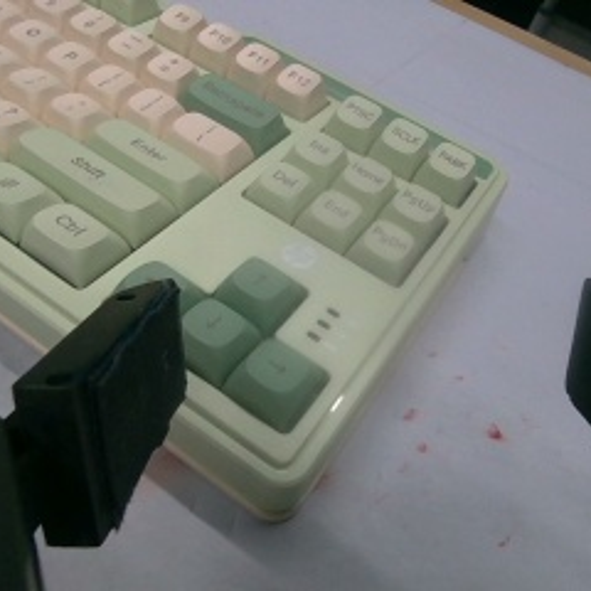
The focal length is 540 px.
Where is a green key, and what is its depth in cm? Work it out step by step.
Position in the image: (213, 97)
Edges: (192, 82), (278, 139)
Span in the image = sqrt((278 - 192)**2 + (139 - 82)**2) = 103 px
Physical span ~ 3.7 cm
Depth = focal length * physical span / span in the image = 540 * 3.7 / 103 = 19.4 cm
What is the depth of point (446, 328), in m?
0.188
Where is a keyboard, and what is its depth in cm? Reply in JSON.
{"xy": [89, 148], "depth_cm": 16.6}
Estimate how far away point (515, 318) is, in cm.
20.0
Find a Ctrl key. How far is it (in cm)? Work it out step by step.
Position in the image: (67, 240)
Edges: (36, 217), (107, 269)
Span in the image = sqrt((107 - 36)**2 + (269 - 217)**2) = 88 px
Physical span ~ 2.3 cm
Depth = focal length * physical span / span in the image = 540 * 2.3 / 88 = 14.1 cm
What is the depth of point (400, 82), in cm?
30.3
